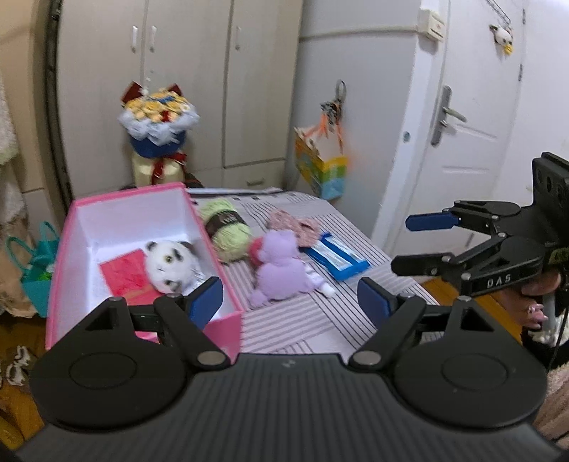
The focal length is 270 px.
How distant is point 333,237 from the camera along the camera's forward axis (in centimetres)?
53.5

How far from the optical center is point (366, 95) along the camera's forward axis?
0.83m

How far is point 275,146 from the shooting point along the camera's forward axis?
1.31 metres

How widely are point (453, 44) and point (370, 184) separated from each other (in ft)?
2.01

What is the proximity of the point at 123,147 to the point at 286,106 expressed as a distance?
2.531ft

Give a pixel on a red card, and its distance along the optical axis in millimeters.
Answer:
(125, 277), 361 millimeters

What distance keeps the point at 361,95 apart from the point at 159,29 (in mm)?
804

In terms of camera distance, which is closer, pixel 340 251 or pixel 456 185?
pixel 340 251

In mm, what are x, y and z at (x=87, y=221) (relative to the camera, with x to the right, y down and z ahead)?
(-347, 5, 366)

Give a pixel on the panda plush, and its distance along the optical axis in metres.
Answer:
(171,263), 0.330 metres

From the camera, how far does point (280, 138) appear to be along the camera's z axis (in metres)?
1.30

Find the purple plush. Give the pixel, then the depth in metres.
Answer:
(281, 270), 0.371 metres

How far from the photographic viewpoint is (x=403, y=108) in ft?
2.33

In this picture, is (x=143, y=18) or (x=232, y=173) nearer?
(x=143, y=18)

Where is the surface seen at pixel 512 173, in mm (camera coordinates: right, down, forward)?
(1292, -261, 1090)

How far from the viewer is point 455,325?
6.9 cm

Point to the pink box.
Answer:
(142,249)

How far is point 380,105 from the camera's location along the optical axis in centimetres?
78.9

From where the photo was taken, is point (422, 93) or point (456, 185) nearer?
point (422, 93)

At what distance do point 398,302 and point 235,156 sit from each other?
119.5 centimetres

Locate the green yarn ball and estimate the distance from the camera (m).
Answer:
(228,231), 0.421 m

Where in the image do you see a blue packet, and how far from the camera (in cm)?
(336, 258), 46.0 cm

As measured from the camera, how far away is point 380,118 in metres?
0.80
